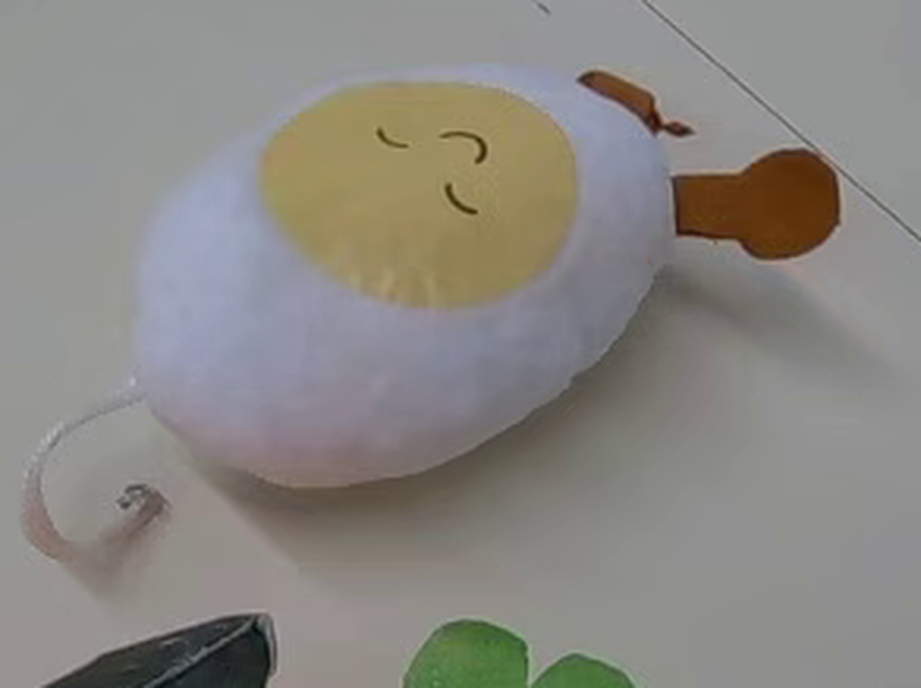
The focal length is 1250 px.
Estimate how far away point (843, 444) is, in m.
0.232
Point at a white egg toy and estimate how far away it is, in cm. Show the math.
Location: (394, 271)
Opposite edges: (287, 112), (482, 442)
Span in the image = √((482 - 287)² + (442 - 112)²) = 383 px
Physical span ≈ 6.3 cm
Depth = focal length · physical span / span in the image = 1250 · 6.3 / 383 = 20.6 cm
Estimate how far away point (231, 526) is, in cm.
20.1
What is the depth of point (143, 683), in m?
0.078
